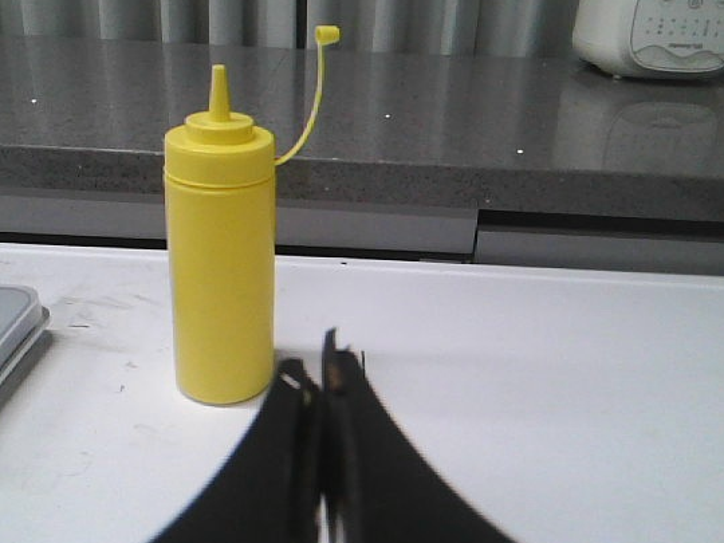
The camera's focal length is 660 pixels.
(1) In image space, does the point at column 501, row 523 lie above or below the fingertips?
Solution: Below.
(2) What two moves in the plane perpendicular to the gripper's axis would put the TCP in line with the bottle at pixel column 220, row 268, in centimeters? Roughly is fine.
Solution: Left: 5 centimeters, down: 8 centimeters.
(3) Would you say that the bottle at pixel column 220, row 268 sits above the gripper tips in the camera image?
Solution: Yes.
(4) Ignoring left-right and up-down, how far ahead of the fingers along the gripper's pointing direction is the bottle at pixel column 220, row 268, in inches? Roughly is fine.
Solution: 9 inches.
